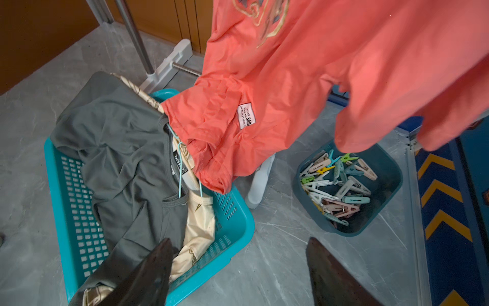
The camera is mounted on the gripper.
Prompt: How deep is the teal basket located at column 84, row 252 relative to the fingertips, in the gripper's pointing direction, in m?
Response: 0.106

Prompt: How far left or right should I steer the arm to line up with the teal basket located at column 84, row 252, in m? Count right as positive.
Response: -0.241

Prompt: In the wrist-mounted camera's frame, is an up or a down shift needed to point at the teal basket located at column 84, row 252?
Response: down

